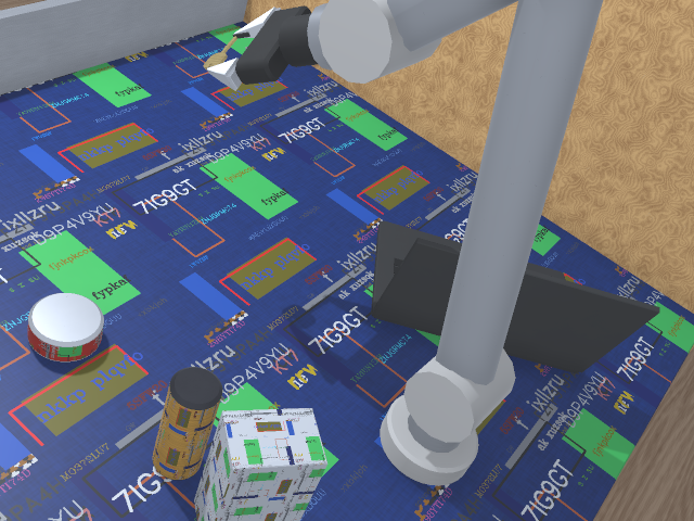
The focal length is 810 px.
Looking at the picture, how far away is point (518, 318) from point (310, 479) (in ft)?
1.419

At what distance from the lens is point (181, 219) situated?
117.8 centimetres

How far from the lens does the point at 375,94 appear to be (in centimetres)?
156.9

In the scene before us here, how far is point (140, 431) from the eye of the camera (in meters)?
0.901

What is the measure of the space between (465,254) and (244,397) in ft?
1.104

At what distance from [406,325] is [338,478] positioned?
0.281 metres

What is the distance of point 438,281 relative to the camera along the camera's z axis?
1040 mm

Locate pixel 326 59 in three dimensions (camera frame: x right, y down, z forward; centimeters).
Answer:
(-2.0, -20.4, 82.5)

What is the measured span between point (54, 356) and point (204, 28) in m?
0.877

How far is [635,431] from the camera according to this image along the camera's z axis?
1.135m

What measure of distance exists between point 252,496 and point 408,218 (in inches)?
26.77

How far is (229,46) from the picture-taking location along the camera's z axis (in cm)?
96.0

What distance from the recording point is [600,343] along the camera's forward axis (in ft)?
3.618

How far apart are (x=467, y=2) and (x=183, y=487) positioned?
566 mm

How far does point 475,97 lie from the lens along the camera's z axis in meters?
1.449

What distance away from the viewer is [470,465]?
0.968m

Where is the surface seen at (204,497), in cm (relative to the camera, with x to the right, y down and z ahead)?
(-14.3, 23.8, 81.5)

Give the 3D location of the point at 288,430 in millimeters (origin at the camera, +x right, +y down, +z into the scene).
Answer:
(-55, 160, 764)
